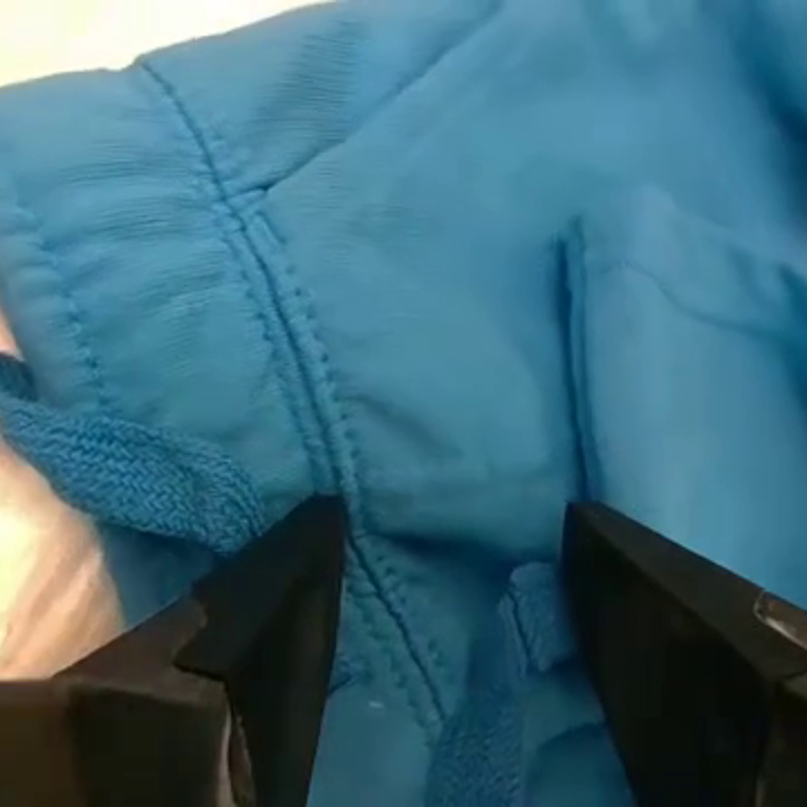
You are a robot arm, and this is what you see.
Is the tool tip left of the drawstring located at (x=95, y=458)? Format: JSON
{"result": false}
